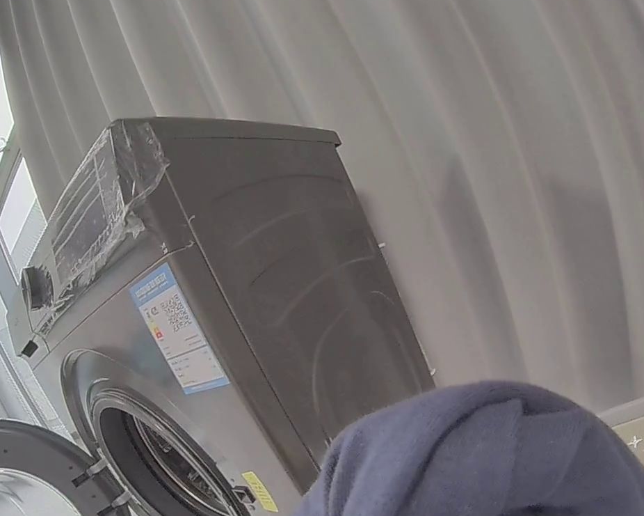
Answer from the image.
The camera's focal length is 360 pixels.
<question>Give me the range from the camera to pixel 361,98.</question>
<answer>Around 29.7 inches.</answer>
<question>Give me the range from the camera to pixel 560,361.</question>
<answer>Around 26.9 inches.</answer>
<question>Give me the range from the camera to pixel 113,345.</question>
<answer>Around 14.0 inches.</answer>
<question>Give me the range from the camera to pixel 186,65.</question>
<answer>Around 35.2 inches.</answer>
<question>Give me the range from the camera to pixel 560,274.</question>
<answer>Around 26.7 inches.</answer>
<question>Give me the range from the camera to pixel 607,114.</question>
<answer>Around 20.6 inches.</answer>
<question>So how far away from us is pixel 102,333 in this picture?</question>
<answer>Around 14.1 inches.</answer>
